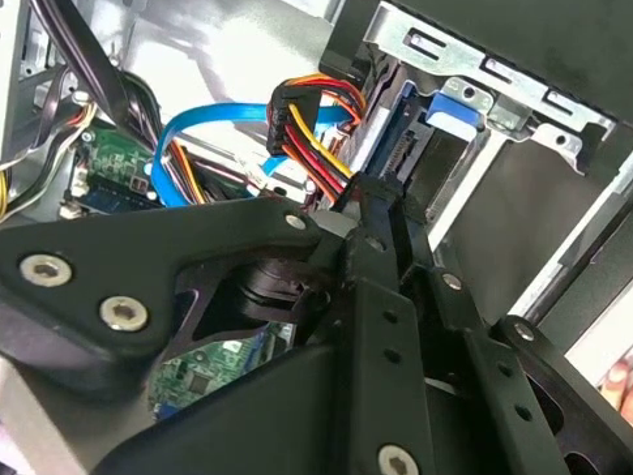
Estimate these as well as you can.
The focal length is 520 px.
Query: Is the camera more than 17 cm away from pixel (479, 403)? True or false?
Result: False.
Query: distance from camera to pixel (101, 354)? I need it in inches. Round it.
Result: Pixel (101, 354) sits about 3 in away.
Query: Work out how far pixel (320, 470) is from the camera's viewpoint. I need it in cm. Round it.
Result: Pixel (320, 470) sits about 7 cm away.
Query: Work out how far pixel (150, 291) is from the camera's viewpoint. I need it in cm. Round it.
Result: I'd say 8 cm.
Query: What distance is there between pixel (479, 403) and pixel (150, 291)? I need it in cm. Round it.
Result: 6 cm
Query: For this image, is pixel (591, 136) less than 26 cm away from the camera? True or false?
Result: True.
